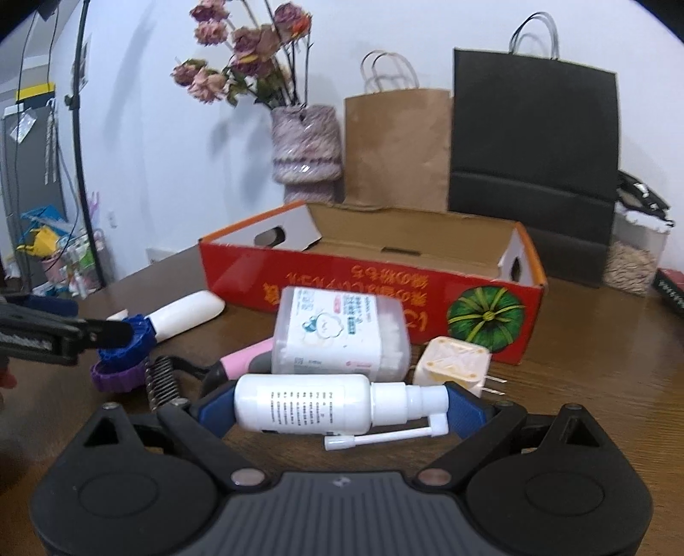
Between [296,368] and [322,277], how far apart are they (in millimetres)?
100

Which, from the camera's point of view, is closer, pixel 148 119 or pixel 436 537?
pixel 436 537

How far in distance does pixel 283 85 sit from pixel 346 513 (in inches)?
24.55

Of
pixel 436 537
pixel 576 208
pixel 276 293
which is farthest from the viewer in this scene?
pixel 576 208

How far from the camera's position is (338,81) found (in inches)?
20.73

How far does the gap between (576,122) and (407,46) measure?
1.104 ft

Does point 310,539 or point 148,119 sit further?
point 148,119

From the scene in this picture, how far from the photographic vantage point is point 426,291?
0.23m

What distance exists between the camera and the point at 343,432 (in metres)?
0.12

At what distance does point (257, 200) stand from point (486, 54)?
631 mm

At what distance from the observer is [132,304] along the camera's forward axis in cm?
35.0

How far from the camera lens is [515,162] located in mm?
362

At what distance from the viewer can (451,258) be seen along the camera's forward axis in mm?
438

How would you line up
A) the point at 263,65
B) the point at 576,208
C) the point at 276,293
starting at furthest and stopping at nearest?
the point at 263,65 > the point at 576,208 > the point at 276,293

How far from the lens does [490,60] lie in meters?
0.31

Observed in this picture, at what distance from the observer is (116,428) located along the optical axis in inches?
2.53

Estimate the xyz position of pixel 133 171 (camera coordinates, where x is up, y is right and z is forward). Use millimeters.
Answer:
(573, -873, 1021)

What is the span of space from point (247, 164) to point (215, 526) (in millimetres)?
835

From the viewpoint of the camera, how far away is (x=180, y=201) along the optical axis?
0.93 meters

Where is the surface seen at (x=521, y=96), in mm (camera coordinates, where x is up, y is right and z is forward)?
(296, 248, 315)

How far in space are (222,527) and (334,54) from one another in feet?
2.37

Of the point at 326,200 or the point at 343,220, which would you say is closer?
the point at 343,220

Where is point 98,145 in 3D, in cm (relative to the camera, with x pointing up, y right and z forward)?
(84.8, -126.6, 111.1)
